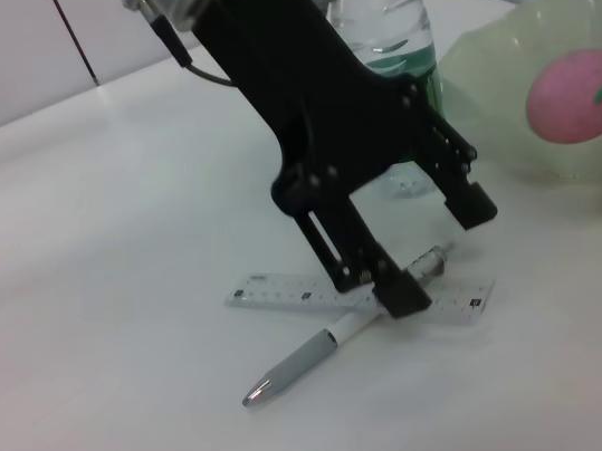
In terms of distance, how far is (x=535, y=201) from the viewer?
408 millimetres

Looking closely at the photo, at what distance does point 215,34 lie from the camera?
27.5 centimetres

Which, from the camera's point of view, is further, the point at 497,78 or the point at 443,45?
the point at 443,45

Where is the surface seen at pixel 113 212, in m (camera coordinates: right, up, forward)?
(-0.147, 0.010, 0.539)

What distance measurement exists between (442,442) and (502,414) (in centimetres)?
2.9

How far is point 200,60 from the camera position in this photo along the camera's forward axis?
0.769 metres

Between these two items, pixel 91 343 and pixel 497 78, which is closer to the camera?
pixel 91 343

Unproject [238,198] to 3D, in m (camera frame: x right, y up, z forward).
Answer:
(-0.047, 0.020, 0.506)

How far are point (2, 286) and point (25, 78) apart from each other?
342 mm

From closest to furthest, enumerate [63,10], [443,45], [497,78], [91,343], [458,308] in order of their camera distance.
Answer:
[458,308]
[91,343]
[497,78]
[443,45]
[63,10]

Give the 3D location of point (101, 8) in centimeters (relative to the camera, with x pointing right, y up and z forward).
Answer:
(-22.0, 23.9, 75.7)

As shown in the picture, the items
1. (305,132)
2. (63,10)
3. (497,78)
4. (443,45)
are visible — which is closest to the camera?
(305,132)

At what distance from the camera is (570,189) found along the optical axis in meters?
0.407

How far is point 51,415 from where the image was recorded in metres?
0.374

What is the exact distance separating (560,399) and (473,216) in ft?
0.307

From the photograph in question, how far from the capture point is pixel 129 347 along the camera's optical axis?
0.402 metres

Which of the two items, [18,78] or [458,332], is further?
[18,78]

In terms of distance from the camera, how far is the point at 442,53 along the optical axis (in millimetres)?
615

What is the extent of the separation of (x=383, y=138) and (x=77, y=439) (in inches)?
8.66

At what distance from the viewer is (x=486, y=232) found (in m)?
0.396

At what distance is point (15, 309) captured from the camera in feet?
1.529

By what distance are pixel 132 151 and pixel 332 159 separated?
385 millimetres

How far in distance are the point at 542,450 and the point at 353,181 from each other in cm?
13.5
